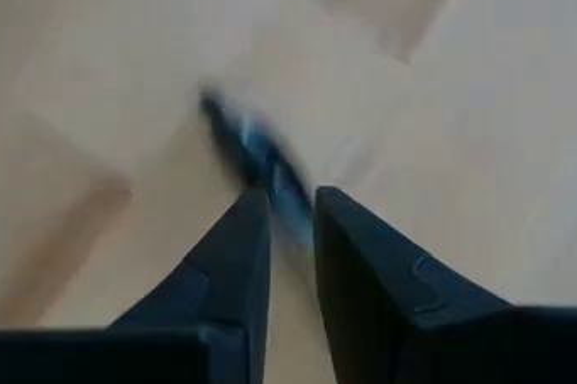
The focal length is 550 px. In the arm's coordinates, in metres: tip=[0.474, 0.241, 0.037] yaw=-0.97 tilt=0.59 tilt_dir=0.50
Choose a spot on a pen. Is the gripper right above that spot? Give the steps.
Pen: at (251, 149)
Where the gripper would land: (265, 216)
Error right in the picture ≈ -0.003 m
Error up in the picture ≈ 0.017 m
Picture right, in the arm's axes = (cos(yaw), sin(yaw)) = (cos(-0.97), sin(-0.97)) = (0.565, -0.825)
Picture up, in the arm's axes = (-sin(yaw), cos(yaw)) = (0.825, 0.565)
Move = error right · picture right + error up · picture up = -0.003 · (0.565, -0.825) + 0.017 · (0.825, 0.565) = (0.012, 0.012) m
Goal = tip + move = (0.474, 0.241) + (0.012, 0.012) = (0.486, 0.253) m
Length of the move = √(0.012² + 0.012²) = 0.017 m
Lined up (within 0.02 m)? 0.017 < 0.02, so yes
